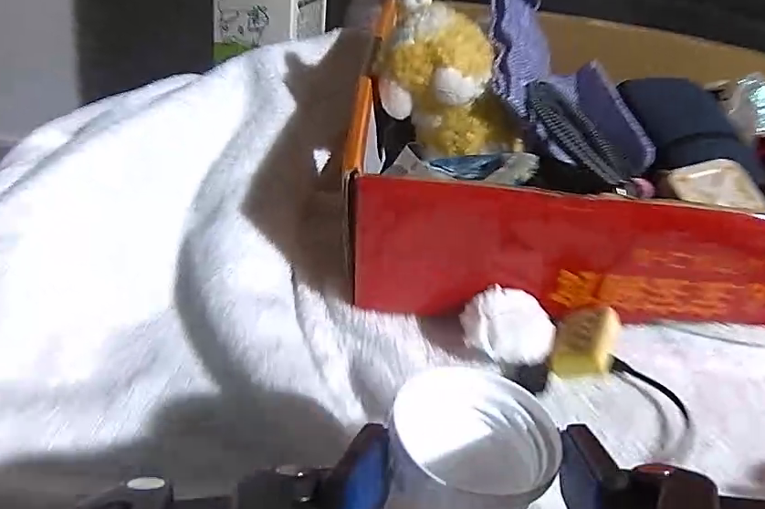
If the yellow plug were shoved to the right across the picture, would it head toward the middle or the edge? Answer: The edge
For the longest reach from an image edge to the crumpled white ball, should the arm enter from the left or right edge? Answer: Left
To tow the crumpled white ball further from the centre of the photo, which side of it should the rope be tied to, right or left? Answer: Right
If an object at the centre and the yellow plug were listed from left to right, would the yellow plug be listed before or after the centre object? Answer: After
